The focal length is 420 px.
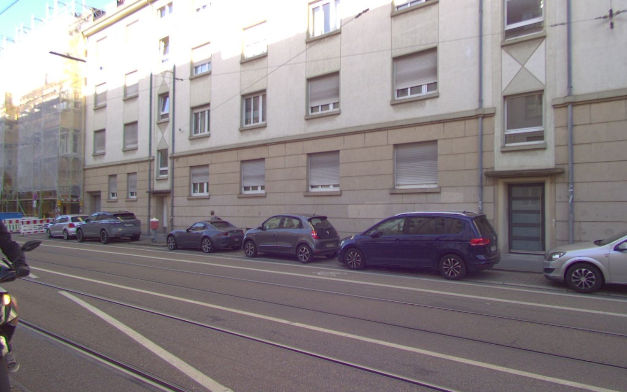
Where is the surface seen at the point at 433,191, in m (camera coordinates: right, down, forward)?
(4.17, -0.15, 14.72)

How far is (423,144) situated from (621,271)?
790 centimetres

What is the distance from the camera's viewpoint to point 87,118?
101 feet

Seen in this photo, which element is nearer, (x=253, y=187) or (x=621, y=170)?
(x=621, y=170)

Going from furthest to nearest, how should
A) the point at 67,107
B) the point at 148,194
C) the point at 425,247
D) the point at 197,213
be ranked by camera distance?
the point at 67,107 > the point at 148,194 > the point at 197,213 > the point at 425,247

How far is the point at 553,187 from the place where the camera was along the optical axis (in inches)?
497

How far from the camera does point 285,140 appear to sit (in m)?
18.9

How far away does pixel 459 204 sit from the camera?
46.7 feet

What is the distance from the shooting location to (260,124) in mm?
20329

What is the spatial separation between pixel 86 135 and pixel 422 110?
26.1m

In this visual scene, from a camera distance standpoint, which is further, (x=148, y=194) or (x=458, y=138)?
(x=148, y=194)

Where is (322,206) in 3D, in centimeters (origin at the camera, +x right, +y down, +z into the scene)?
(36, 42, 1764)

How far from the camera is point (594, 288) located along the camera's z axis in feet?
28.5

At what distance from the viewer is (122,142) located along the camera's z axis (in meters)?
27.7

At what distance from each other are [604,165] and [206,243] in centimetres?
1333

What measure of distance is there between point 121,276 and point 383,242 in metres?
6.70

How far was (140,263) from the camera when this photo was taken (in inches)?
498

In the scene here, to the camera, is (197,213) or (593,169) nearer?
(593,169)

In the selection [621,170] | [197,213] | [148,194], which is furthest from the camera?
[148,194]

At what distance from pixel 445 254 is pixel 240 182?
491 inches

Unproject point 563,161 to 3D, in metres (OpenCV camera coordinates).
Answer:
(7.29, -0.98, 12.47)

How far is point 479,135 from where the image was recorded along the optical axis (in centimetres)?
1393

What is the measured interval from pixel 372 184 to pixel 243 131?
304 inches
